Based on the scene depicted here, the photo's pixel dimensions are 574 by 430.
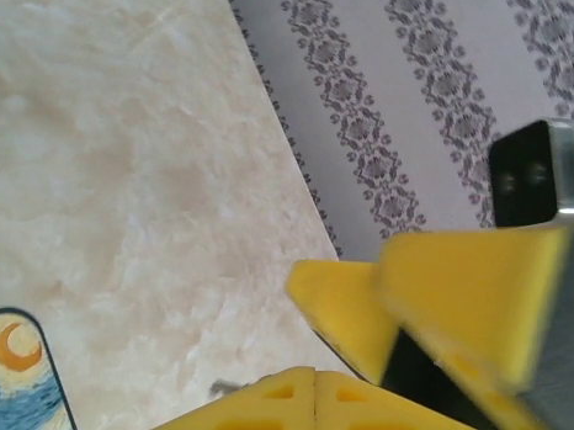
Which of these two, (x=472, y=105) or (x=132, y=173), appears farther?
(x=472, y=105)

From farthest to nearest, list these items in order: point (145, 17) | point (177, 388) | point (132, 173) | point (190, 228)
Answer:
1. point (145, 17)
2. point (190, 228)
3. point (132, 173)
4. point (177, 388)

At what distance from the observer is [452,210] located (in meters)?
0.634

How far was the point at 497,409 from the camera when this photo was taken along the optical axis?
0.336 ft

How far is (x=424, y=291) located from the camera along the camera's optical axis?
4.13 inches

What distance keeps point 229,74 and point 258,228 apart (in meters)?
0.200

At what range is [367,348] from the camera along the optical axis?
0.202 m

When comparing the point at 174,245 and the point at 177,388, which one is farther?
the point at 174,245

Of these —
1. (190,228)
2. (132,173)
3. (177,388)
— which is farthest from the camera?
(190,228)

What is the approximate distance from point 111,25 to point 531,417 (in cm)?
45.9

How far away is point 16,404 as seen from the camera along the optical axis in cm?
19.7

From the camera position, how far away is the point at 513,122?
582 millimetres

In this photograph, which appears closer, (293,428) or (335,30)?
(293,428)

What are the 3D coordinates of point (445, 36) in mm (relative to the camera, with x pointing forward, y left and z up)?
(604, -201, 227)

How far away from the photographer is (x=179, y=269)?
1.315 feet

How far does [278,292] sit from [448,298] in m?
0.406

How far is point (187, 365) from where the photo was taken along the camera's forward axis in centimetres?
37.1

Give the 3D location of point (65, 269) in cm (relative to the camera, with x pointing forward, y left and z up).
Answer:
(32.0, 14.3, -3.5)

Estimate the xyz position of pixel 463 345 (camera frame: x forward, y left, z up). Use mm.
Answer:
(96, -36, -27)

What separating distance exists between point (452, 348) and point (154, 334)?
296 millimetres

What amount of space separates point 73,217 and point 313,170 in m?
0.428

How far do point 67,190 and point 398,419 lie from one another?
1.063 ft

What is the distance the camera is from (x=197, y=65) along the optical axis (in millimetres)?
533
